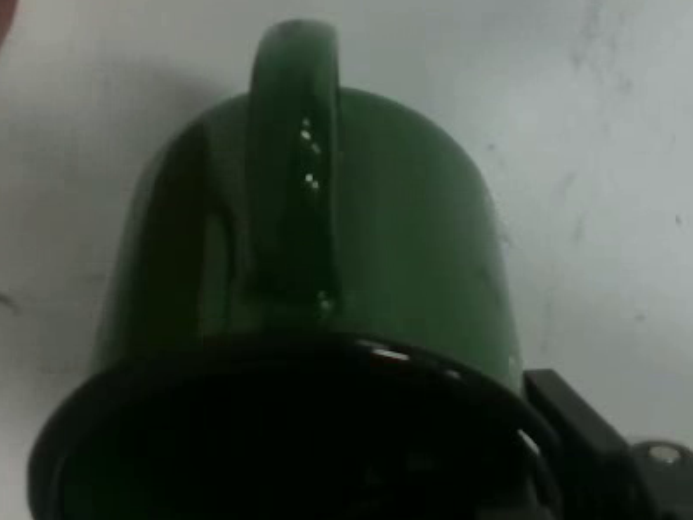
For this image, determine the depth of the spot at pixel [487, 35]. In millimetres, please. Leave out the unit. 252
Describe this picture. A glossy green mug with a dark rim is seen close up against a scuffed, whitish surface, with a black gripper part at the lower right.
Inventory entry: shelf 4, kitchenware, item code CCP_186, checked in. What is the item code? CCP_186
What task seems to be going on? The gripper seems to be picking up or handling a mug.
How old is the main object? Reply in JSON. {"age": null, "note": "can't tell from the photo"}
